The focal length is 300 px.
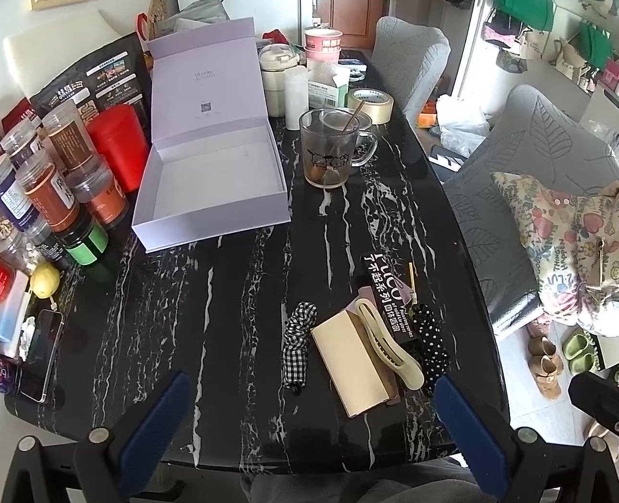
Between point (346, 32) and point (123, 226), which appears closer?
point (123, 226)

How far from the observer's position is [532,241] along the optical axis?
0.355 m

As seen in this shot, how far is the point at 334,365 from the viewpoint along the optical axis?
0.272 meters

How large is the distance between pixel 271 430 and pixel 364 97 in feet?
2.196

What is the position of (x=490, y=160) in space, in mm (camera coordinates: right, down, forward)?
(396, -212, 546)

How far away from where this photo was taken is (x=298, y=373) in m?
0.281

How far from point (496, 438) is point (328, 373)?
9.04 inches

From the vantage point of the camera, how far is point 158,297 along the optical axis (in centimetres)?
35.5

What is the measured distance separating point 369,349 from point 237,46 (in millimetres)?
617

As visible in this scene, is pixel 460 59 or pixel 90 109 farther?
pixel 460 59

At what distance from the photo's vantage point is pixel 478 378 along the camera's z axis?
0.954ft

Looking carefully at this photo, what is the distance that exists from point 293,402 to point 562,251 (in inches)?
16.57

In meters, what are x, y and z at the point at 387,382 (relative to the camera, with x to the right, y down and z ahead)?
(0.076, 0.125, 0.258)

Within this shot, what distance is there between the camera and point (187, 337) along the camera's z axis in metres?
0.324

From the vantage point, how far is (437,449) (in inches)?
9.69

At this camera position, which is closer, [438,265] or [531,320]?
[438,265]

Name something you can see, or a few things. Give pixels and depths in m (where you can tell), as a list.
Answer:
- dotted scrunchie (432, 341): 0.282 m
- checked scrunchie (297, 341): 0.298 m
- tan box (355, 365): 0.263 m
- open lilac box (215, 172): 0.494 m
- glass mug (329, 148)
- black marbled worktop (225, 297): 0.356 m

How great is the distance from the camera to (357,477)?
0.806ft
